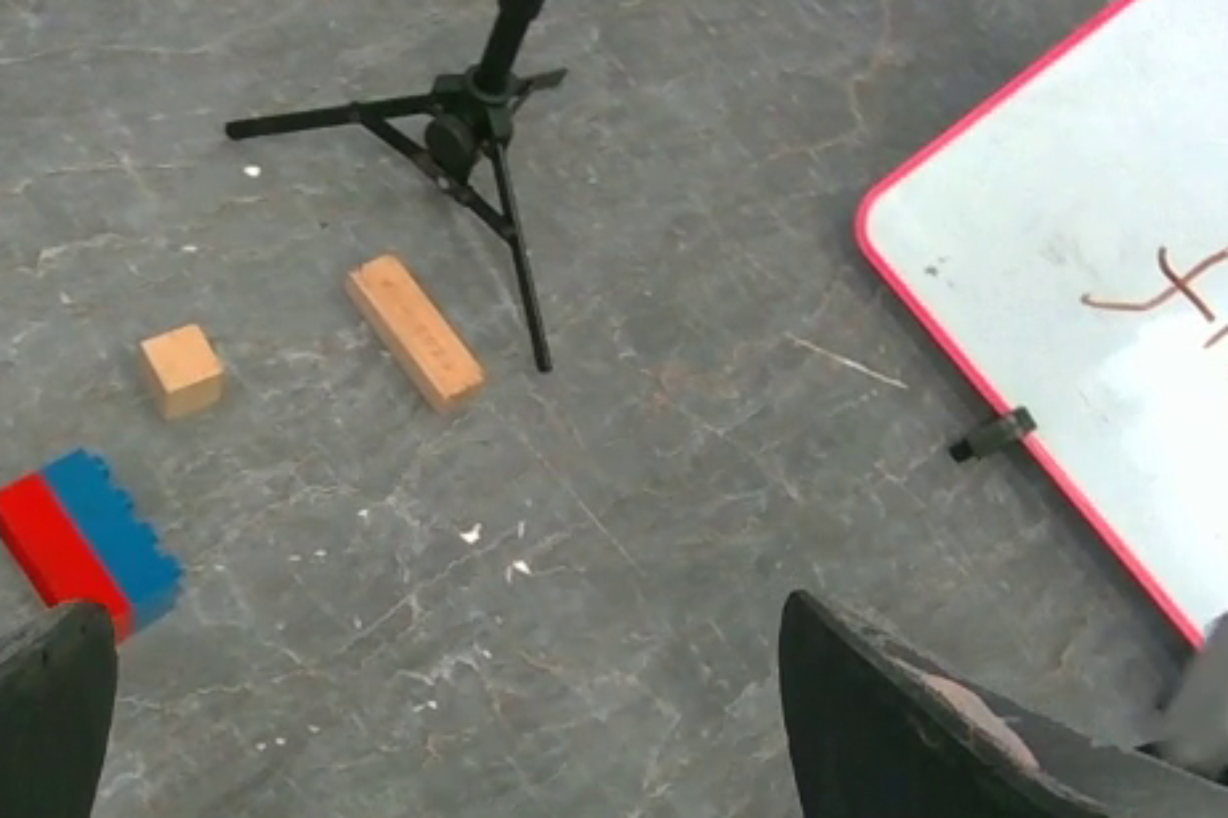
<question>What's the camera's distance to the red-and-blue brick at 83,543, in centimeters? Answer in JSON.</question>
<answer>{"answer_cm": 41.1}</answer>
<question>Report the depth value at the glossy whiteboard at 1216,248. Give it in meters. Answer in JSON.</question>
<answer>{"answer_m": 0.540}</answer>
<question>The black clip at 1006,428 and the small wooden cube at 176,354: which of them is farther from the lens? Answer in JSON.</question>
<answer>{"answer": "black clip"}</answer>
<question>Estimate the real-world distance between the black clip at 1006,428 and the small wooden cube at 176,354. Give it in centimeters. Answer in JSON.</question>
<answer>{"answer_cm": 39.4}</answer>
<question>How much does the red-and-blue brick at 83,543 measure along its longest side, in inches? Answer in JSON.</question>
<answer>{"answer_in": 2.7}</answer>
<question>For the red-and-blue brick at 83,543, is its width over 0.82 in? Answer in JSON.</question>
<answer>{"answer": true}</answer>
